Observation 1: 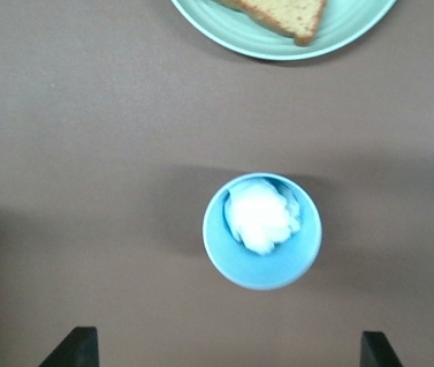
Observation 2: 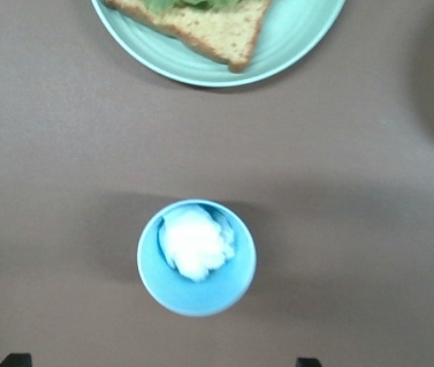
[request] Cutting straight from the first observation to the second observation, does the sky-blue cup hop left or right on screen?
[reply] left
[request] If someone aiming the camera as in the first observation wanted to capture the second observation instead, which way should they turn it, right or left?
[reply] right
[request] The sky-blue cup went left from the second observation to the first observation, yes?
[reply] no
